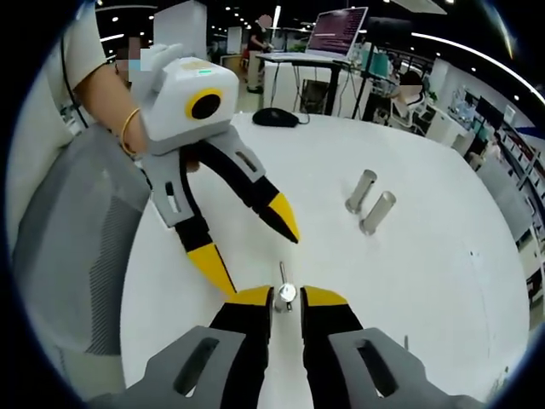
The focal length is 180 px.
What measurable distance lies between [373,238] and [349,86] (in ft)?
6.349

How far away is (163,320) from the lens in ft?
0.430

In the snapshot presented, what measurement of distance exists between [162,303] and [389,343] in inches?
7.94

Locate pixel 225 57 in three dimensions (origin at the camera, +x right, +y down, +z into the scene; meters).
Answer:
(-1.474, -3.955, 3.334)

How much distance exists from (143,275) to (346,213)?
0.278m

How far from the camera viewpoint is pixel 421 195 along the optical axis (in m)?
0.290

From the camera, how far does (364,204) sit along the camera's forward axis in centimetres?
25.8

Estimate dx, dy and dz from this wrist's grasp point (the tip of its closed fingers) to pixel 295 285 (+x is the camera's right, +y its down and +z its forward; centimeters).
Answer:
(1.0, 1.8, 5.0)

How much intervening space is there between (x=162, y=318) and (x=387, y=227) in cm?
30.9

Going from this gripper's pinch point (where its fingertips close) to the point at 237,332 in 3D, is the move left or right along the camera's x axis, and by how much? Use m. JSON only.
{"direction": "left", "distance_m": 0.022}

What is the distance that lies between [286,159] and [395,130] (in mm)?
469

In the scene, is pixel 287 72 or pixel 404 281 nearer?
pixel 404 281

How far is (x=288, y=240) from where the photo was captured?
20.9cm

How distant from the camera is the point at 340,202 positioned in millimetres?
256

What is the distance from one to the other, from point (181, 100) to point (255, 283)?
0.564 ft

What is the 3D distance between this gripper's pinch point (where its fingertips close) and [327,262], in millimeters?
84

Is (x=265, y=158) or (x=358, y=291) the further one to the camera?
(x=265, y=158)

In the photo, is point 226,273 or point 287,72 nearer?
point 226,273

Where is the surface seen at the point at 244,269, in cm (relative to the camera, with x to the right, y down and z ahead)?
(-3.9, 6.5, 18.2)

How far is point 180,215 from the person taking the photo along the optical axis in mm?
113

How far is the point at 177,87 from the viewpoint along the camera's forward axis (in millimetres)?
76

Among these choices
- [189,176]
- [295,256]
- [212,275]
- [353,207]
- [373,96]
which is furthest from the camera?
[373,96]

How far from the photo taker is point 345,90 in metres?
1.547

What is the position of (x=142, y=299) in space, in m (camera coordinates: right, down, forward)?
(-0.157, 0.103, 0.139)

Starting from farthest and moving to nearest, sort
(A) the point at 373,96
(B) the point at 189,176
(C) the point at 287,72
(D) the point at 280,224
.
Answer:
(A) the point at 373,96 → (C) the point at 287,72 → (B) the point at 189,176 → (D) the point at 280,224

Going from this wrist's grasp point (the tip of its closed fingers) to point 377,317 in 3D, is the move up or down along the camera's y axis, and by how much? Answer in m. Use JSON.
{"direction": "down", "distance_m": 0.058}

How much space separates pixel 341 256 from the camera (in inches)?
7.91
